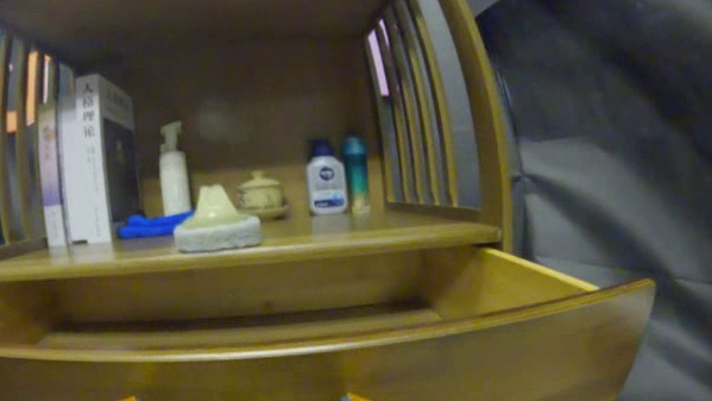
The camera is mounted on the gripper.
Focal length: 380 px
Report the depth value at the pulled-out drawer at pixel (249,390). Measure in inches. approximately 4.9 in
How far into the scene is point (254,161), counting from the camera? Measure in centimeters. approximately 62.8 cm
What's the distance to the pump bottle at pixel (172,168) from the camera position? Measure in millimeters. approximately 549 mm
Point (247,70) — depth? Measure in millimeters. approximately 624 mm
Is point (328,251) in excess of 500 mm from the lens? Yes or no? no
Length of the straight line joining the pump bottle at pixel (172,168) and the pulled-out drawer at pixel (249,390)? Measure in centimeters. approximately 51.1 cm
